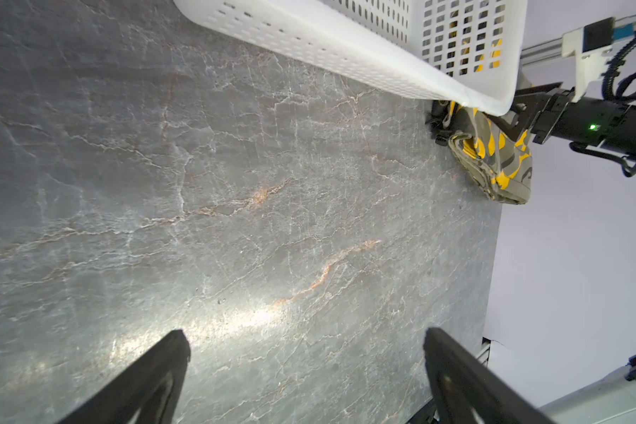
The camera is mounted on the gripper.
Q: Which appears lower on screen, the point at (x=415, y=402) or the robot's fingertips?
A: the point at (x=415, y=402)
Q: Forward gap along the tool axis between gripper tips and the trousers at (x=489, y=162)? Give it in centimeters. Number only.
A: 31.3
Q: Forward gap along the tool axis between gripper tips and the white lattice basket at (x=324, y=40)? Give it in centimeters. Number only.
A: 7.0
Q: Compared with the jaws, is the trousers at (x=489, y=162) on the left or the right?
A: right
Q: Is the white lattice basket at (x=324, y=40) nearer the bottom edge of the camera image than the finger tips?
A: no
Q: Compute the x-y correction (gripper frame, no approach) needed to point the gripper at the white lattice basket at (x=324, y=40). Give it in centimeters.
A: right: 1.3, up: 10.4
